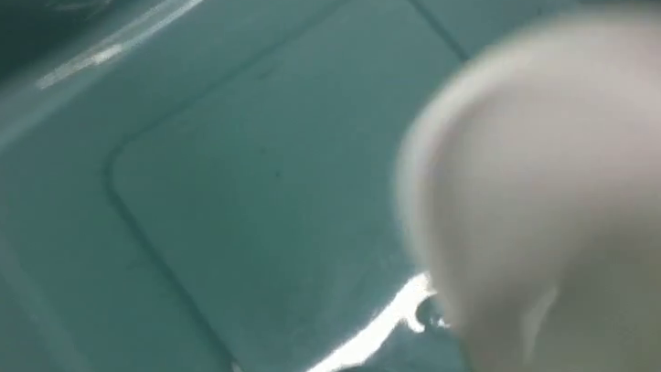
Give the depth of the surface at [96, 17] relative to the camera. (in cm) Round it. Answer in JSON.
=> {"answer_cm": 22}
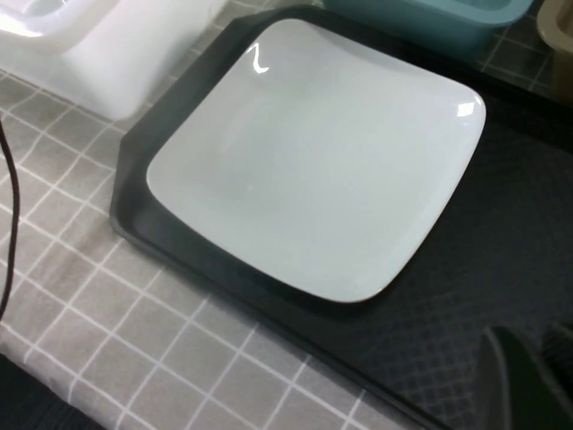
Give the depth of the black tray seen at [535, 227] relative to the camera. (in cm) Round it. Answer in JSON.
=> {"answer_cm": 43}
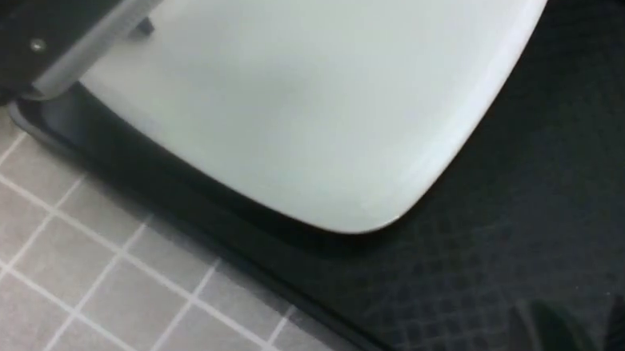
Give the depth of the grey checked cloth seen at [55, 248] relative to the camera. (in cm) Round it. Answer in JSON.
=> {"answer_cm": 40}
